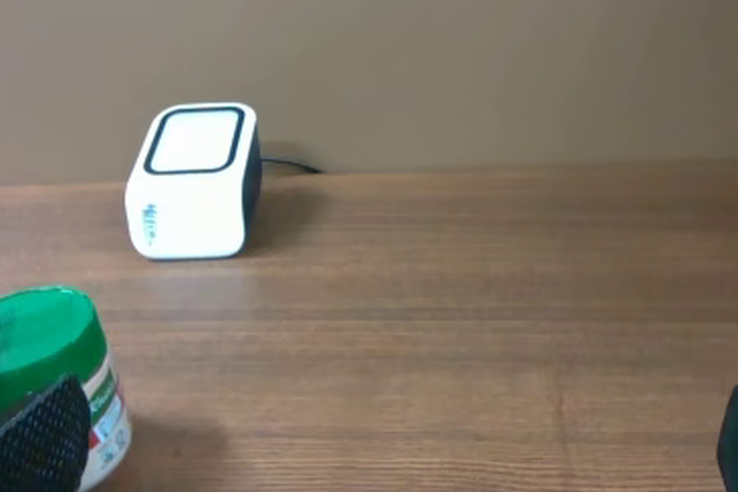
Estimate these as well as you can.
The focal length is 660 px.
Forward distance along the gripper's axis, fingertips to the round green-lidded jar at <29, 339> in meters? 0.159
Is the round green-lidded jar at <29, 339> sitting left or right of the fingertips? left
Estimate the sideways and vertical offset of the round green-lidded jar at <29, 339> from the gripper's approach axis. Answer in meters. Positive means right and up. [-0.168, -0.115]
